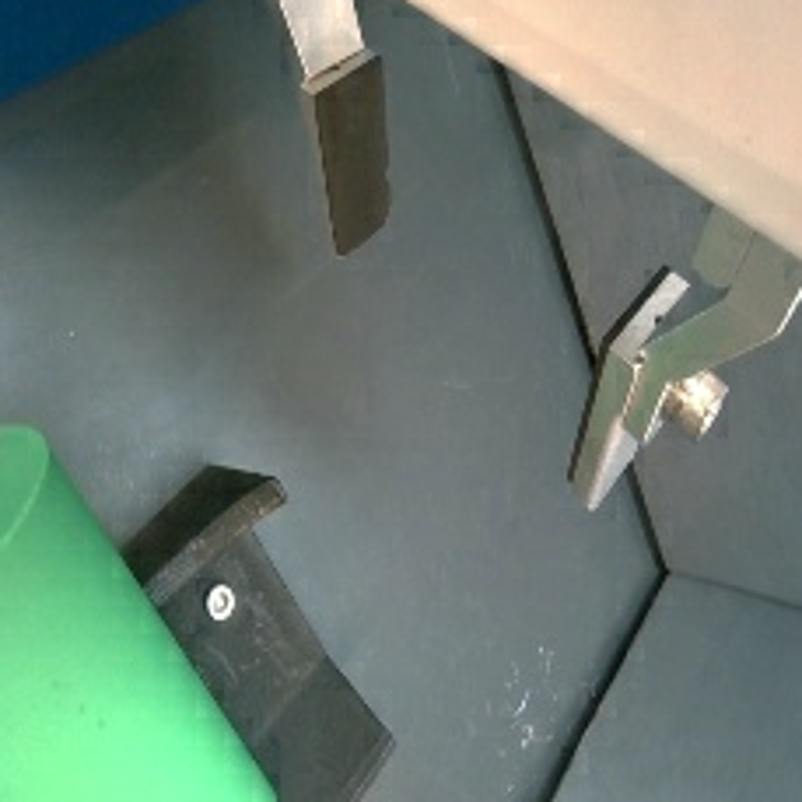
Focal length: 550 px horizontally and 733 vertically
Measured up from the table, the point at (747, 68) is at 19.2 cm.
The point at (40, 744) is 9.9 cm above the table.
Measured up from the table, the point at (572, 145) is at 2.3 cm.
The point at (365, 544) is 0.0 cm above the table.
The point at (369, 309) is 0.0 cm above the table.
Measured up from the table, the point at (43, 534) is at 11.1 cm.
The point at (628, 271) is 3.1 cm above the table.
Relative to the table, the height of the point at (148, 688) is 8.7 cm.
